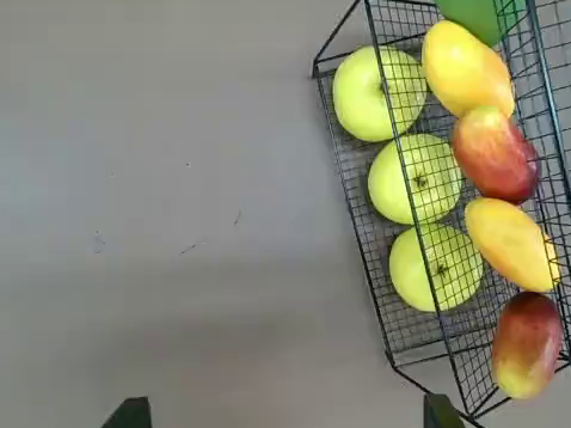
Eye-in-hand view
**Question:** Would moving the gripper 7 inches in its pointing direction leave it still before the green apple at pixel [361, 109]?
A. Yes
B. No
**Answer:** A.

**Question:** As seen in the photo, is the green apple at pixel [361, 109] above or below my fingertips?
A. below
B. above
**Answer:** B.

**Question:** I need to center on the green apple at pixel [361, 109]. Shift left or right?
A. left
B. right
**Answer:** B.

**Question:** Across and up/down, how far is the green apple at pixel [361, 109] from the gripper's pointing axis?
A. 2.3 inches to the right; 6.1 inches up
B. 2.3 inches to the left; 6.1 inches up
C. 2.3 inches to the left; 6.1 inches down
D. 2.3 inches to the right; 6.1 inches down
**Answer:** A.

